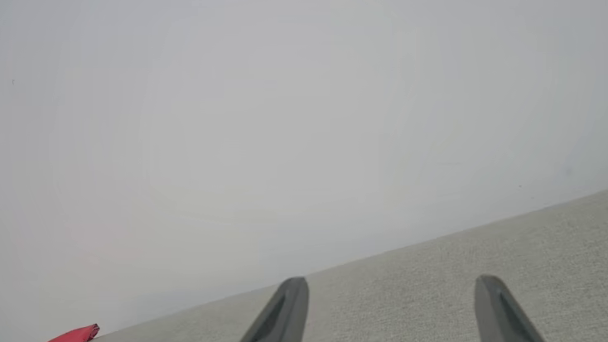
How far off is pixel x=226, y=130 from whoever took this picture? Reply in plain English.
The distance from the camera to pixel x=226, y=130 is 56.7 centimeters.
How far off is pixel x=98, y=155 from whoever took this picture? Reply in plain English.
The distance from the camera to pixel x=98, y=155 is 63.3 centimeters.
How far off is pixel x=41, y=197 from whoever took this picture? Reply in plain English.
The distance from the camera to pixel x=41, y=197 is 69.0 centimeters.
How far off is pixel x=432, y=45 from whoever took this picture? Reply in plain English.
The distance from the camera to pixel x=432, y=45 is 46.3 centimeters.
How far off is pixel x=349, y=130 from whoever took this picture? Reply in plain English.
The distance from the camera to pixel x=349, y=130 is 52.4 centimeters.
How far off is pixel x=246, y=247 from whoever took this picture? Reply in plain English.
The distance from the camera to pixel x=246, y=247 is 63.0 centimeters.
Is pixel x=436, y=339 nearer than 50 centimeters to the camera or not?
yes
